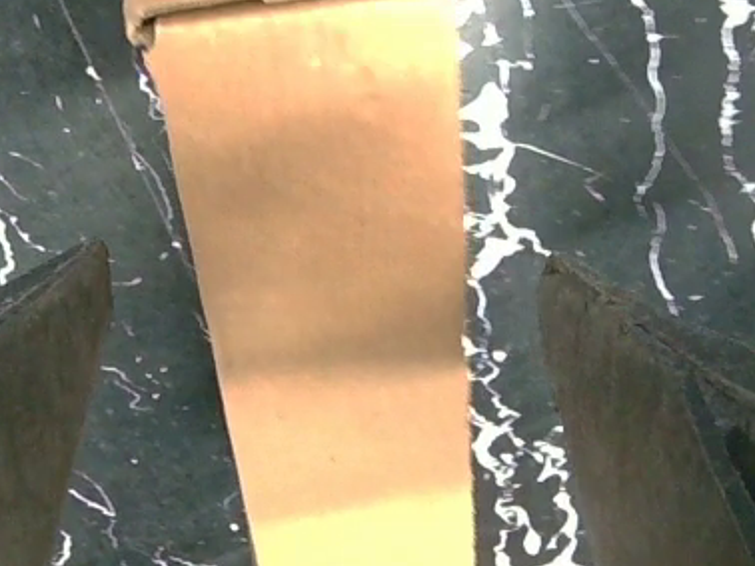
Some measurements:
end effector to the carton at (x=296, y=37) axial ... 1.3 cm
sideways alignment to the carton ... 0.3 cm left
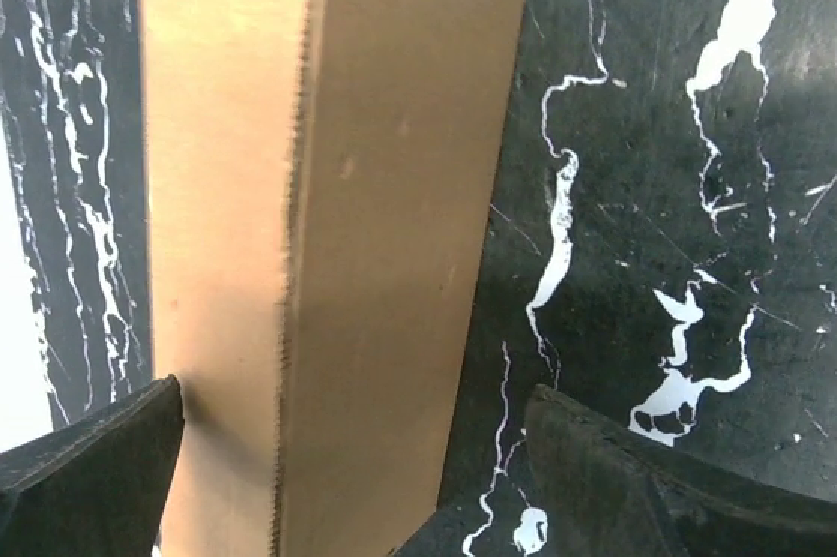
end effector to the box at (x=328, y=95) axial ... 2.1 cm
sideways alignment to the box ... 0.4 cm left
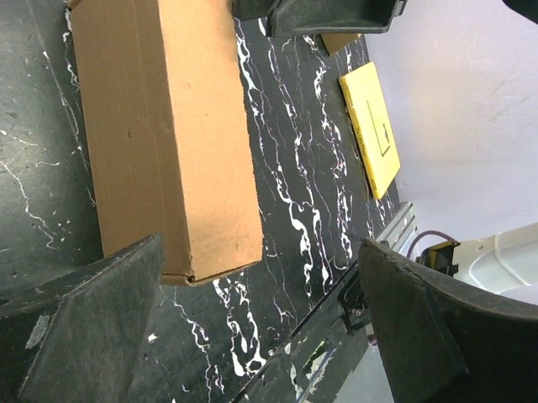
end effector to the box at (x=161, y=90) axial ... 6.5 cm
sideways alignment to the box at (x=161, y=90) ... 4.8 cm left
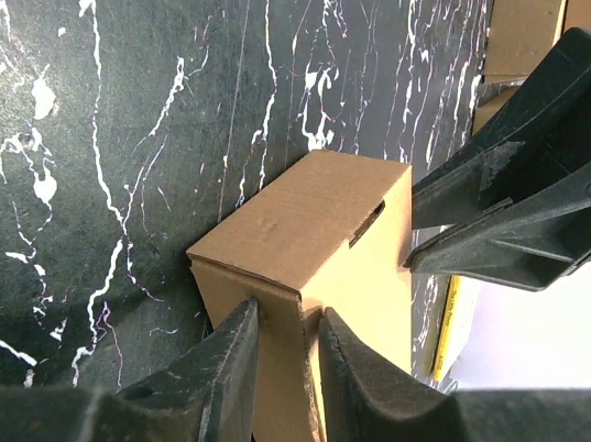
end effector to the box at (x=320, y=240) axial ... 2.0 cm
sideways alignment to the box at (x=320, y=240) ... 1.1 cm right
